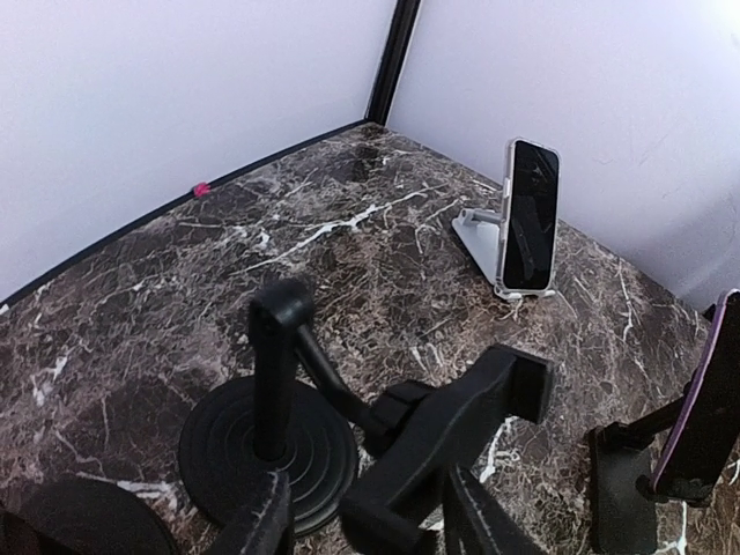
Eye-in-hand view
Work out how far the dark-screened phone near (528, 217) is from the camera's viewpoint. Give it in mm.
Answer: I'd estimate 360 mm.
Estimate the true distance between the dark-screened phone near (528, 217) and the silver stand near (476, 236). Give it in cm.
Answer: The distance is about 8.7 cm.
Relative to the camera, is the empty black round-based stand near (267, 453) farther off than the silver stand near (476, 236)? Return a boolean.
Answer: False
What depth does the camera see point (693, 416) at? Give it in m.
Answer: Around 0.181 m.
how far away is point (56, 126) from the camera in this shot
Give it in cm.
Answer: It's 24.2 cm away.
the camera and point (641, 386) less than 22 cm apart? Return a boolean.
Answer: False
